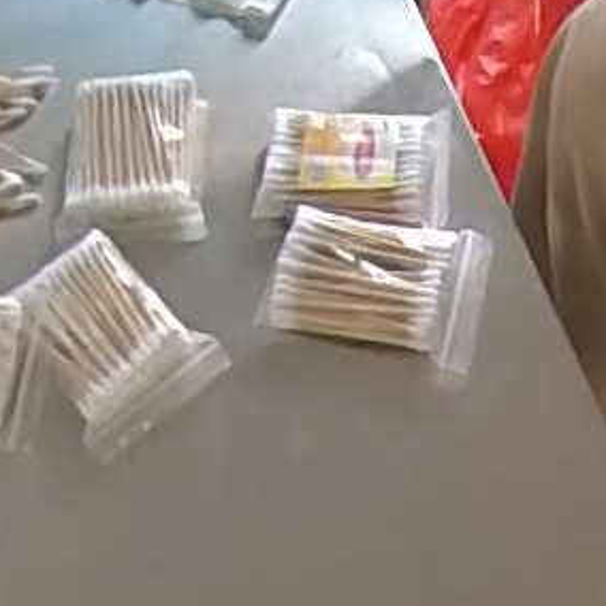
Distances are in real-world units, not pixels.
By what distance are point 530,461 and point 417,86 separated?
0.214 metres

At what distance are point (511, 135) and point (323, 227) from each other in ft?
1.623

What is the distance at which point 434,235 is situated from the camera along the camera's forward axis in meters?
0.543

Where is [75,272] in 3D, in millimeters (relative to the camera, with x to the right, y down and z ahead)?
(-97, -14, 564)

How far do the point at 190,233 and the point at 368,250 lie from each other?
0.291ft

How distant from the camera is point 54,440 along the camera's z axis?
1.787ft

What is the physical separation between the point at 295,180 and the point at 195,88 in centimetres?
8.6

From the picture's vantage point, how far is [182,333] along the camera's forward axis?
54.5 centimetres

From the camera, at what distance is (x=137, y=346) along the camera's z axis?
1.779 ft

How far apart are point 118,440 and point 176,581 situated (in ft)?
0.212

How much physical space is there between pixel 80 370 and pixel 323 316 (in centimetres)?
10.3

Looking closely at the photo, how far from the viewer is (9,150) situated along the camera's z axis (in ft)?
2.045

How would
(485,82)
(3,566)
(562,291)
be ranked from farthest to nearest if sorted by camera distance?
(485,82)
(562,291)
(3,566)

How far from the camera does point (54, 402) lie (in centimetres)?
55.2

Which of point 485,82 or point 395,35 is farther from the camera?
point 485,82

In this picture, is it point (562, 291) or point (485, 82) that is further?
point (485, 82)

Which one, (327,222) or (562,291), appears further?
(562,291)

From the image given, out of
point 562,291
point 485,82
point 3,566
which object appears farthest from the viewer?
point 485,82

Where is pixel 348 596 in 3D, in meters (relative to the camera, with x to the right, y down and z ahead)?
(0.018, 0.112, 0.492)

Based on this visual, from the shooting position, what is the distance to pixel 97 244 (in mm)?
569

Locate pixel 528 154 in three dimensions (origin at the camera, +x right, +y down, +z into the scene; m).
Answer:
(0.114, -0.075, 0.635)

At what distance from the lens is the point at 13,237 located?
61.1cm

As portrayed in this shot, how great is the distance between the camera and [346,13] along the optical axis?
638 millimetres
